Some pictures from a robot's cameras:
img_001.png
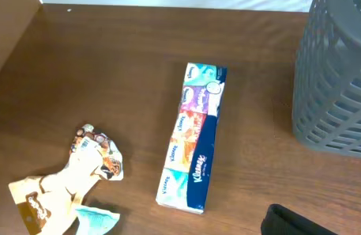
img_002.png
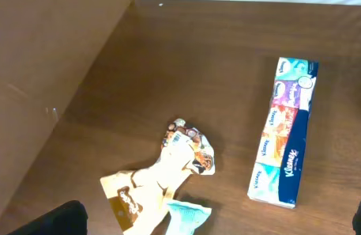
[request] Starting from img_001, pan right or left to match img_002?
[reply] left
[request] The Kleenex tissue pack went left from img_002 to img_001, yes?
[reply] yes
